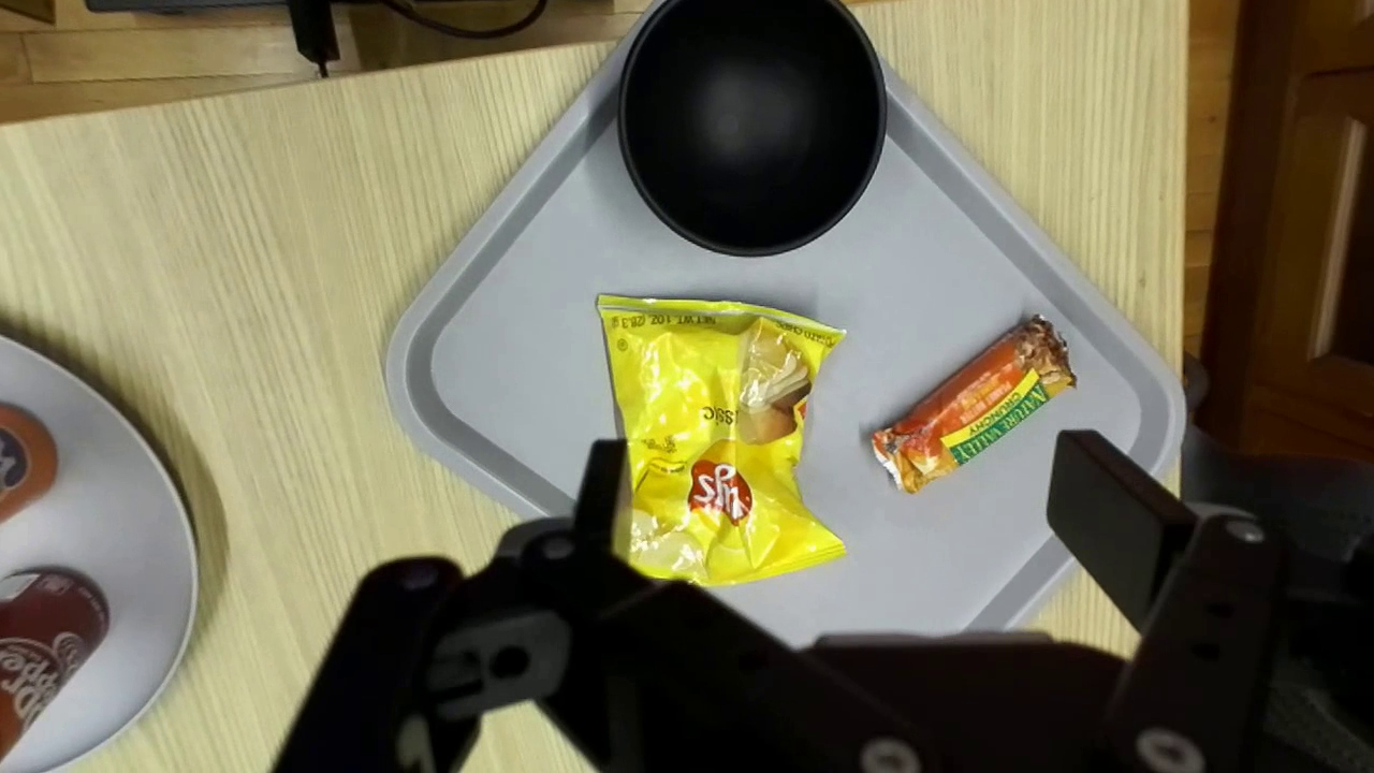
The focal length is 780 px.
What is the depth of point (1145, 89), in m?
0.44
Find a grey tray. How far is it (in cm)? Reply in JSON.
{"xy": [912, 267], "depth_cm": 44.4}
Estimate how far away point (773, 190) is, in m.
0.40
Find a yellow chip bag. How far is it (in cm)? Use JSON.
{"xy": [698, 409], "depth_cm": 40.6}
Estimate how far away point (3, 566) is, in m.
0.40
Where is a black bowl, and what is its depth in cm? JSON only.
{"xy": [751, 118], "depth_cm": 39.7}
